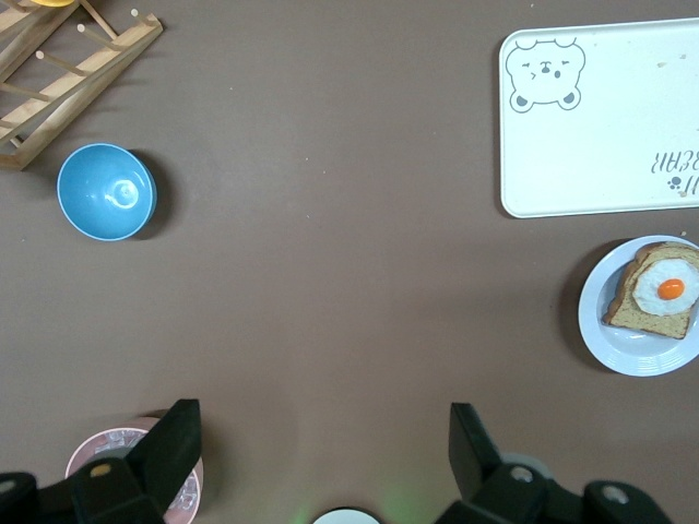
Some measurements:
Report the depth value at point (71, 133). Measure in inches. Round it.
25 in
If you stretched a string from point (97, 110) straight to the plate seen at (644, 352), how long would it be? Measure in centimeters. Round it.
91 cm
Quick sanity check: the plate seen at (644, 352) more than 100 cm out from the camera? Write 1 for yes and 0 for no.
0
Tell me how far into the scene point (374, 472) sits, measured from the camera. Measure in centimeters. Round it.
71 cm
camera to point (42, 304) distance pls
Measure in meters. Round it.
0.67 m
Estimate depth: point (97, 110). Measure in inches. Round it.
25 in
